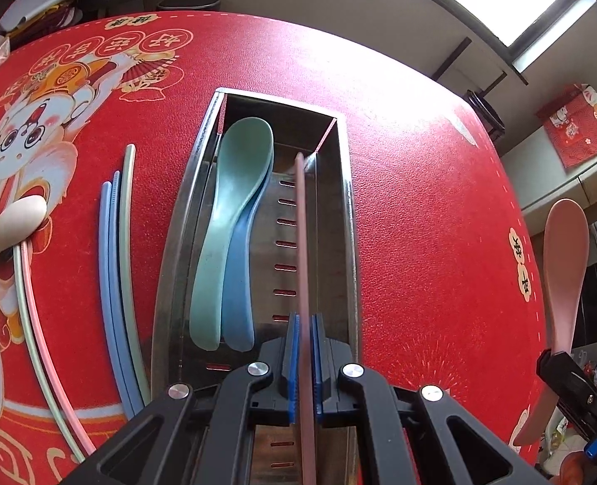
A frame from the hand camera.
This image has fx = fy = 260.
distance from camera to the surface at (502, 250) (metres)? 0.261 metres
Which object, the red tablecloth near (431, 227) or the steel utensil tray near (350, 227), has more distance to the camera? the red tablecloth
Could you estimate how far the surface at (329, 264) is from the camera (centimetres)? 15.0 centimetres
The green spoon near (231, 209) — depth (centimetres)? 13.9 centimetres
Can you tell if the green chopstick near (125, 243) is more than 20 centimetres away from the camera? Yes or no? no
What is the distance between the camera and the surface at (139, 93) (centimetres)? 17.7 centimetres
